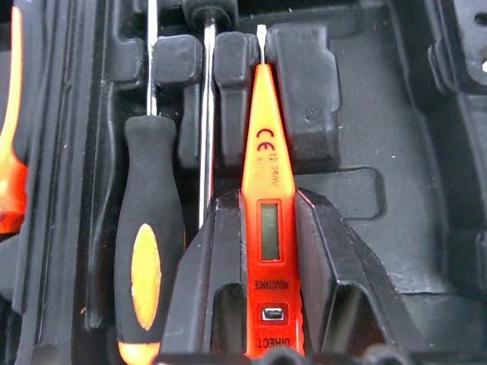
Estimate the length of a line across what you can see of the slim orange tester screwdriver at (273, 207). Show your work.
Actual size ≈ 1.5 cm
Edges: (244, 209), (294, 206)
Size in pixels = √((294 - 244)² + (209 - 206)²) = 50 px
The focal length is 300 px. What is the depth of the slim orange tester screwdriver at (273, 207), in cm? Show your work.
Distance = focal length · actual size / size in pixels = 300 · 1.5 / 50 = 9.0 cm
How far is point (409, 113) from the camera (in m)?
0.109
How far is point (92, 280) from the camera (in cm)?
9.5
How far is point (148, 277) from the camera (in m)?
0.091
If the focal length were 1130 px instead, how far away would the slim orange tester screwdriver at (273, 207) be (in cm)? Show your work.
Distance = focal length · actual size / size in pixels = 1130 · 1.5 / 50 = 33.9 cm
